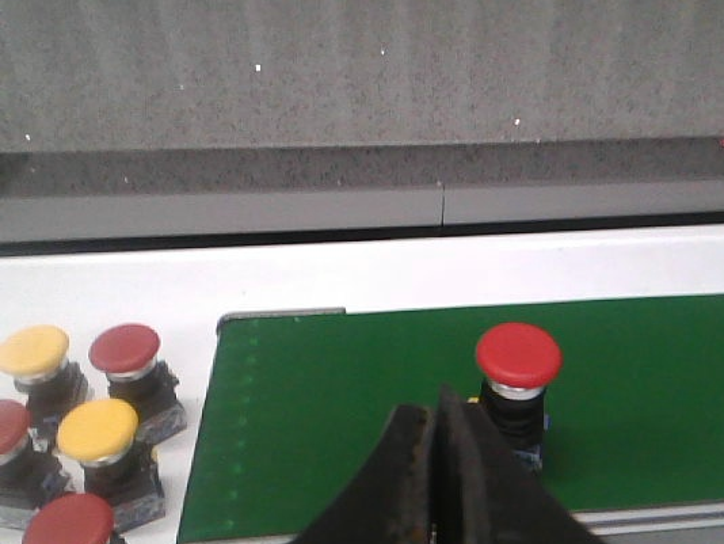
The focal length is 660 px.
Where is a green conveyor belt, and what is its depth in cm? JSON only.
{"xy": [709, 398], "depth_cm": 37.5}
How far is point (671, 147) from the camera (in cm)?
55.9
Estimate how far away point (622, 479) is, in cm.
33.5
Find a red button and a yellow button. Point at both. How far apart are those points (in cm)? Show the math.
Red button: at (517, 352), depth: about 29.2 cm
Yellow button: at (98, 429), depth: about 34.4 cm
Difference across the image: about 21.4 cm
Depth difference = 34.4 - 29.2 = 5.2 cm
Total distance = sqrt(difference across the image^2 + depth difference^2) = sqrt(21.4^2 + 5.2^2) = 22.0 cm
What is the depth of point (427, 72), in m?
0.566
